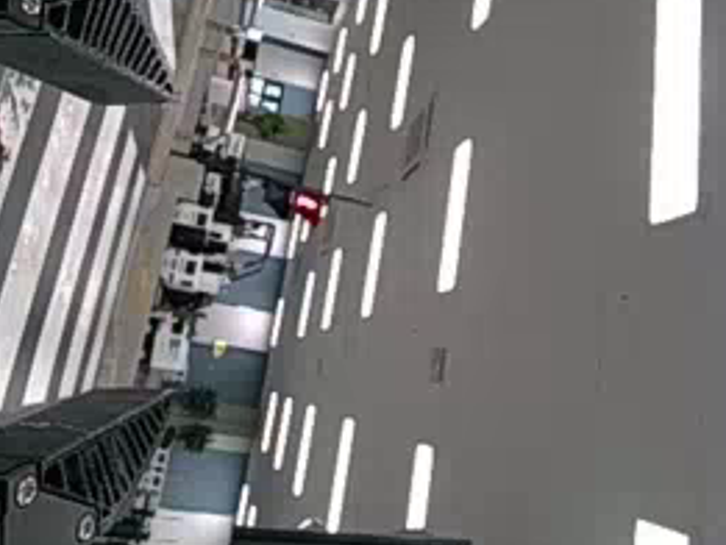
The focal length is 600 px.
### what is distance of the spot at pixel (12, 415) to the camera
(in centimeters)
353 centimetres.

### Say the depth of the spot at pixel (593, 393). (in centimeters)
270 centimetres.

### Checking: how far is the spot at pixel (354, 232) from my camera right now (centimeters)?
840 centimetres.

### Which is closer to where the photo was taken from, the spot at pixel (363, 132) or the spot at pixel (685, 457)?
The spot at pixel (685, 457).

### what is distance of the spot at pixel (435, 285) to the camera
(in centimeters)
492 centimetres.

